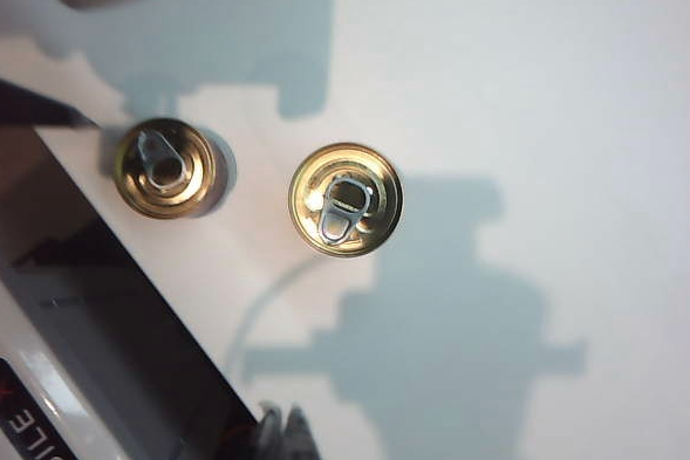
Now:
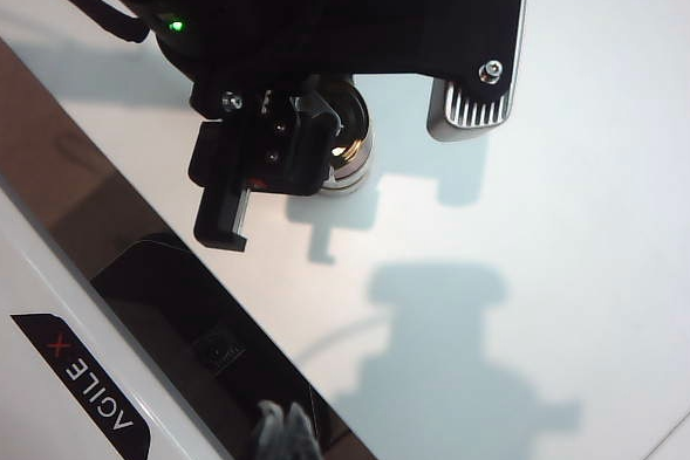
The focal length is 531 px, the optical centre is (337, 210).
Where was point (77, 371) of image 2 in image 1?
[22, 424]
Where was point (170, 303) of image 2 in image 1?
hidden
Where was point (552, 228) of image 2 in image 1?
[602, 312]
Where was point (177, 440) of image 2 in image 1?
out of view
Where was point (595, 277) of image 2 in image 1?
[645, 376]
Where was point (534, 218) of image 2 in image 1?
[582, 297]
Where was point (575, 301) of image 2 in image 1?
[617, 401]
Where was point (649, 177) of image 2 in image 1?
out of view
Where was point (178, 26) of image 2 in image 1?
moved
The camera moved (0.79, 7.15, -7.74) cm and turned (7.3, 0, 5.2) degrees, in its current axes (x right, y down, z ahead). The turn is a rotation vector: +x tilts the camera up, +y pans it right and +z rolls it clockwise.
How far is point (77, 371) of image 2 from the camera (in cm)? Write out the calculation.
In image 1: (22, 424)
Lens distortion: small
Without the rotation = (22, 424) rotated by (-7.3, 0, -5.2) degrees = (26, 538)
Parallax in y = 538 - 371 = 167 px
Pixels from centre = 538 - 210 = 328 px
Depth = (focal length · move down - pixels from centre · move ahead) / parallax = (531 · 7.15 - 328 · (-7.74)) / 167 = (3796.65 - (-2538.72)) / 167 = 6335.37 / 167 = 37.9 cm
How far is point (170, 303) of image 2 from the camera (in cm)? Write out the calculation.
In image 1: hidden, so can't triangulate
Depth ≈ 100.0 cm
